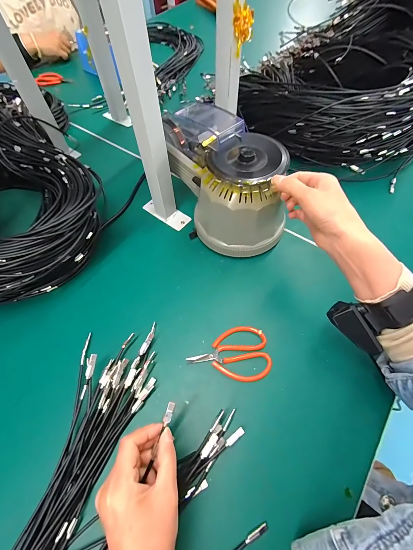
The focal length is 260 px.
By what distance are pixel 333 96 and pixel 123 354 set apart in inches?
22.97

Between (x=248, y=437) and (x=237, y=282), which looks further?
(x=237, y=282)

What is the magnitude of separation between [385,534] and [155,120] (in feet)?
1.57

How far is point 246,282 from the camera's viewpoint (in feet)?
1.43

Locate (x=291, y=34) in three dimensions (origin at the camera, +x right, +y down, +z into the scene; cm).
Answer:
(31.6, -89.2, 94.9)

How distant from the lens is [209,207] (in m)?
0.40

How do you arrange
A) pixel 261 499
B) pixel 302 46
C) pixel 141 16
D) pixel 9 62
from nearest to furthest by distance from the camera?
pixel 141 16, pixel 261 499, pixel 9 62, pixel 302 46

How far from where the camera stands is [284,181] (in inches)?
12.34

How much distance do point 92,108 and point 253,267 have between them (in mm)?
663

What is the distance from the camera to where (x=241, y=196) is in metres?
0.36

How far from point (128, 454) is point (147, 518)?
4.9cm

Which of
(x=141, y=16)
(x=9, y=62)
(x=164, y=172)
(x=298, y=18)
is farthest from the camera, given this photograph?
(x=298, y=18)

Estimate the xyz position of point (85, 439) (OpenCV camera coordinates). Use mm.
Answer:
(-146, 200, 310)

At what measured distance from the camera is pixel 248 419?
0.33 m

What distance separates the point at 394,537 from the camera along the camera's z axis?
0.19 m

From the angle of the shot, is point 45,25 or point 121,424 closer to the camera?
point 121,424

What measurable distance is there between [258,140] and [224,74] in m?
0.14

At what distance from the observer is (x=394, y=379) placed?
0.29m

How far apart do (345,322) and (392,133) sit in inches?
17.13

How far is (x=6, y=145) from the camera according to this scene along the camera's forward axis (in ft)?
1.50

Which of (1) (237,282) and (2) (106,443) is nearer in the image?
(2) (106,443)

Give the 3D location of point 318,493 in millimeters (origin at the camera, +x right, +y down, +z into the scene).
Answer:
(128, 250, 292)

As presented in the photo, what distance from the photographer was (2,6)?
763mm
